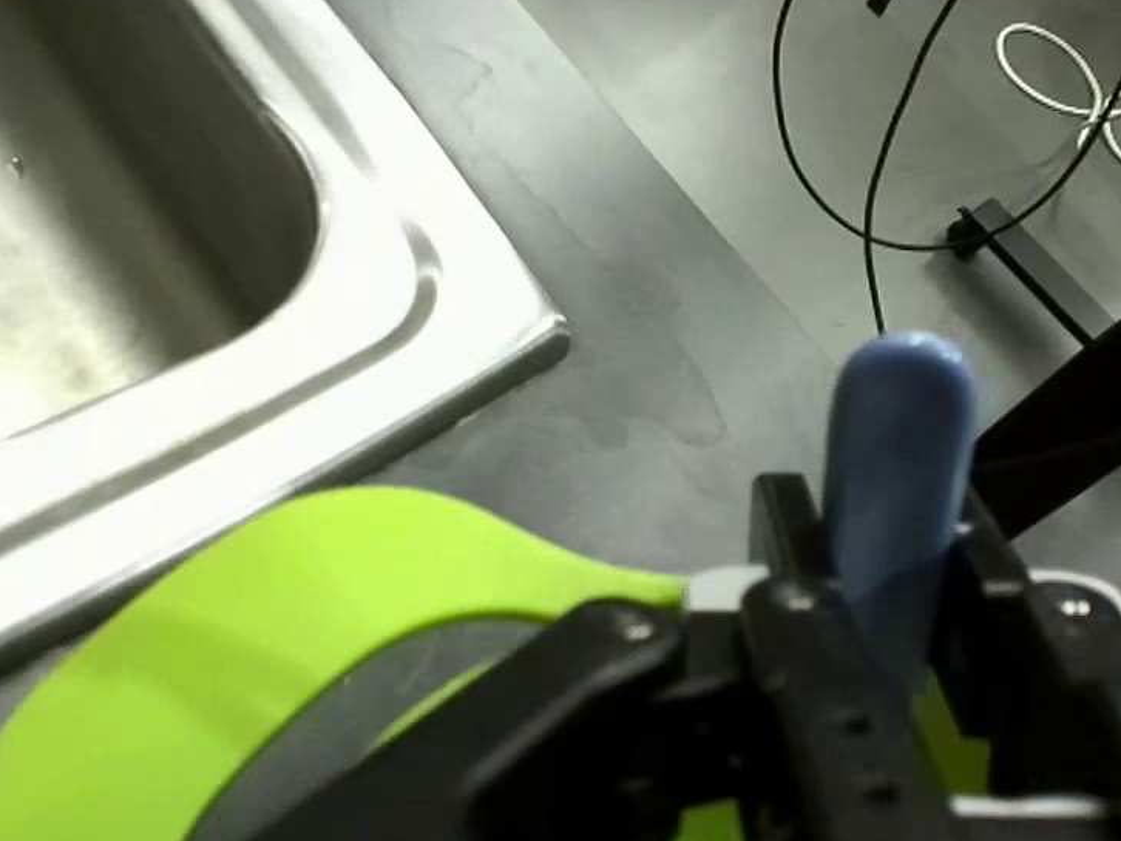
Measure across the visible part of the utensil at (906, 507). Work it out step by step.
Actual span: about 1.8 cm
Edge pixels: (821, 492), (961, 517)
Span in pixels = sqrt((961 - 821)^2 + (517 - 492)^2) = 142 px
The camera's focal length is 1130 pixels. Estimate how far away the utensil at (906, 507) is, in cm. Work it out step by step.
Depth = focal length * actual span / span in pixels = 1130 * 1.8 / 142 = 14.3 cm
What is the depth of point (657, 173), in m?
0.337
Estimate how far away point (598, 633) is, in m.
0.117
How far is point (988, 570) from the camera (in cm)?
13.7
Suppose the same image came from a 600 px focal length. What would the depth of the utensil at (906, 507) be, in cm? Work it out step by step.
Depth = focal length * actual span / span in pixels = 600 * 1.8 / 142 = 7.6 cm
